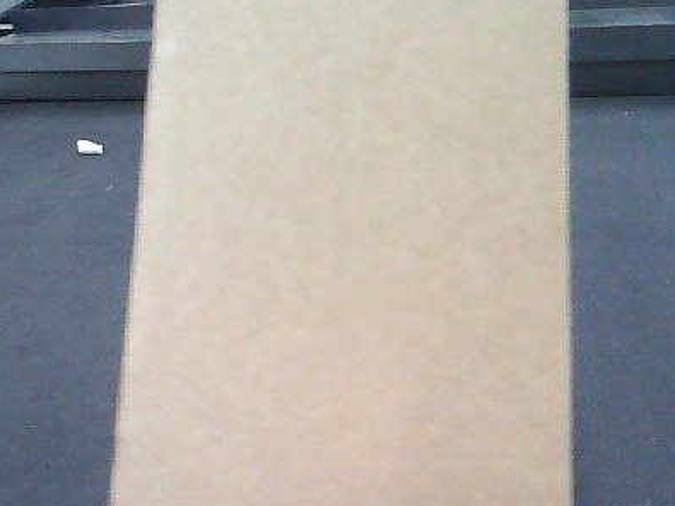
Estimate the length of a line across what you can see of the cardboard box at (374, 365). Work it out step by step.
Physical size ≈ 4.8 cm
Opposite edges: (123, 365), (569, 365)
Size in pixels = 569 − 123 = 446 px
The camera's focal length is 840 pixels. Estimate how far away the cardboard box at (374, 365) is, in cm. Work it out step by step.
Distance from the camera = focal length × physical size / size in pixels = 840 × 4.8 / 446 = 9.0 cm
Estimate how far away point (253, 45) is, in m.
0.098
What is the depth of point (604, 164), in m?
0.831
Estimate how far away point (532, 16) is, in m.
0.098
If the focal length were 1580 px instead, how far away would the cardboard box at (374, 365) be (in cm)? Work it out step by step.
Distance from the camera = focal length × physical size / size in pixels = 1580 × 4.8 / 446 = 17.0 cm
